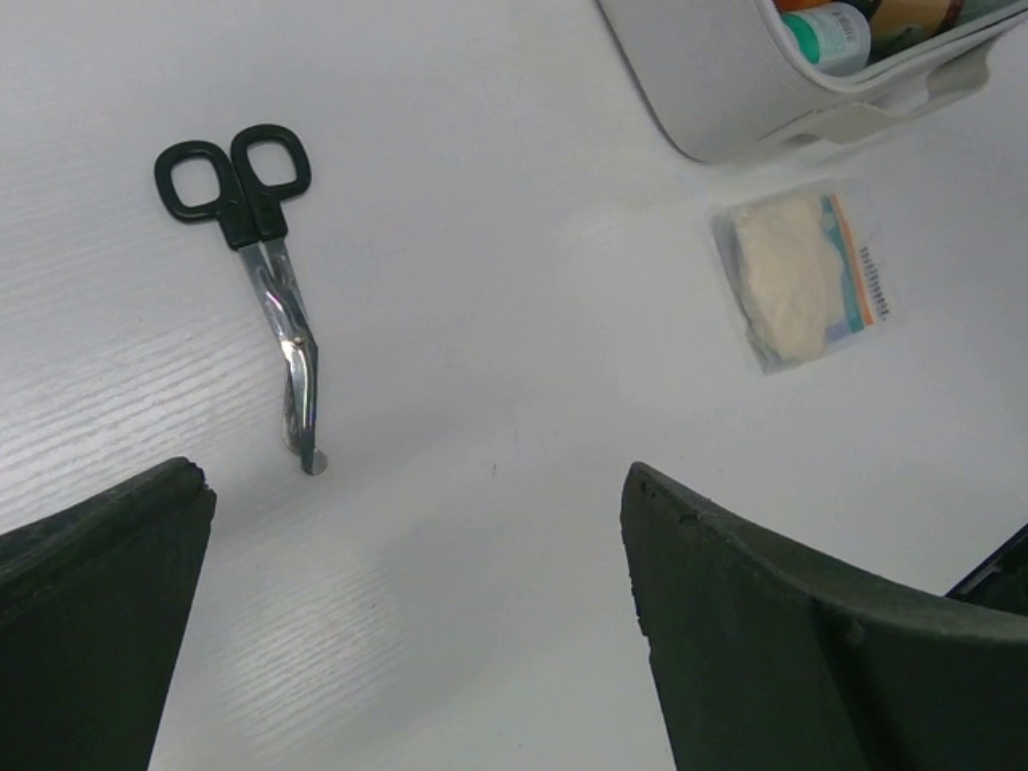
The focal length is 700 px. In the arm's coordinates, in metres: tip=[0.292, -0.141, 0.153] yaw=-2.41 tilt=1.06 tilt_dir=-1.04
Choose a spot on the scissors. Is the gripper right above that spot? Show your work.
Scissors: at (246, 208)
Where the gripper would land: (307, 480)
Offset right in the picture ~ -0.029 m
Offset up in the picture ~ 0.111 m
Picture right, in the arm's axes = (cos(yaw), sin(yaw)) = (cos(-2.41), sin(-2.41)) = (-0.744, -0.668)
Picture up, in the arm's axes = (-sin(yaw), cos(yaw)) = (0.668, -0.744)
Move = offset right * picture right + offset up * picture up = -0.029 * (-0.744, -0.668) + 0.111 * (0.668, -0.744) = (0.096, -0.063) m
New position = tip + move = (0.292, -0.141) + (0.096, -0.063) = (0.388, -0.204) m
Length of the move = sqrt(0.096**2 + (-0.063)**2) = 0.115 m
Lined up (within 0.02 m)? 0.115 >= 0.02, so no
